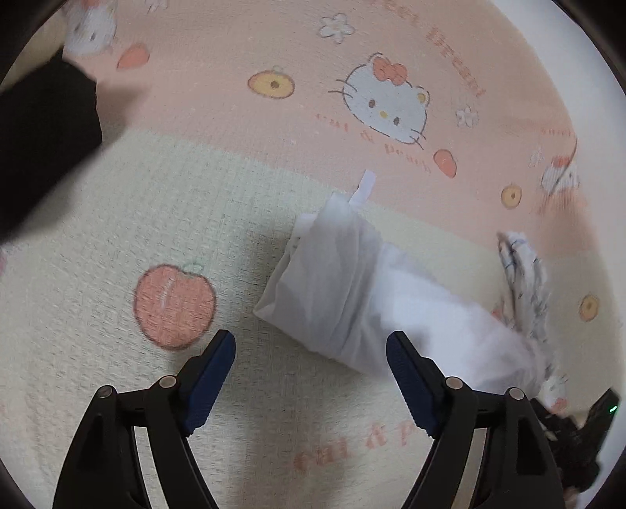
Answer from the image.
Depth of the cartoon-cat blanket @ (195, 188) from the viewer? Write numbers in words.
seventeen centimetres
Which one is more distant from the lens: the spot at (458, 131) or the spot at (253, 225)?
the spot at (458, 131)
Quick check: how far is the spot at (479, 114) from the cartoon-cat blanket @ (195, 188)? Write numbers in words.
fifty-three centimetres
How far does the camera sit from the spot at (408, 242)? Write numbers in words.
twenty-three centimetres
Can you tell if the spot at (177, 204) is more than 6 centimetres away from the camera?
yes
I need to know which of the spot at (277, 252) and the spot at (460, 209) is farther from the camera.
the spot at (460, 209)
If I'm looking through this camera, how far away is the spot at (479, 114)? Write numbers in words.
thirty-three centimetres
